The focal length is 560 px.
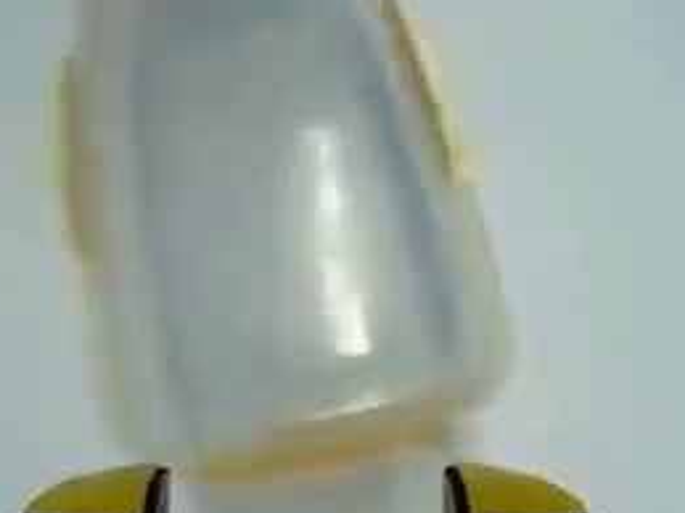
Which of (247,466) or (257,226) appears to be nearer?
(247,466)

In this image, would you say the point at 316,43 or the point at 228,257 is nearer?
the point at 228,257

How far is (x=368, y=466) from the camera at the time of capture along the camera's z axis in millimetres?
198

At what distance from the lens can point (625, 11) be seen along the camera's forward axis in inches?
9.51

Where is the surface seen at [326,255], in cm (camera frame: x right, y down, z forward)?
(-0.6, 0.0, 21.7)

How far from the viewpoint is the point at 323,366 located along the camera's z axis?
0.208 metres

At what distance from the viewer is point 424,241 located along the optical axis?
0.217 meters

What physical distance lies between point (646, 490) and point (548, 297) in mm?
94

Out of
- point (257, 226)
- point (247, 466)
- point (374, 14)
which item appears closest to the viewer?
point (247, 466)

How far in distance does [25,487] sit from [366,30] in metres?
0.254

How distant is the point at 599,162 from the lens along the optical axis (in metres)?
0.223

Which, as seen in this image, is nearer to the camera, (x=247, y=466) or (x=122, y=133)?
(x=247, y=466)

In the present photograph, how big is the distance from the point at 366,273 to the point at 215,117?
0.093 meters

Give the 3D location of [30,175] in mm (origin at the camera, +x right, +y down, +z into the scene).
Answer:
(-144, -35, 229)

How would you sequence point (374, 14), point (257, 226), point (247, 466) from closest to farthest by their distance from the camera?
1. point (247, 466)
2. point (257, 226)
3. point (374, 14)

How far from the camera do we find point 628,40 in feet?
0.779

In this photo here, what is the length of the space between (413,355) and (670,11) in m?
0.225

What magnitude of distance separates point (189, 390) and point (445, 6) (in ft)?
0.668

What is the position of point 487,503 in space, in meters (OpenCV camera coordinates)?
(0.027, 0.046, 0.094)

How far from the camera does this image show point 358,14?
242mm

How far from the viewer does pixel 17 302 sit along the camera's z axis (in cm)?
21.5

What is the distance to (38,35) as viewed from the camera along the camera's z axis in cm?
24.7

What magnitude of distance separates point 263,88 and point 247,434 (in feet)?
0.473
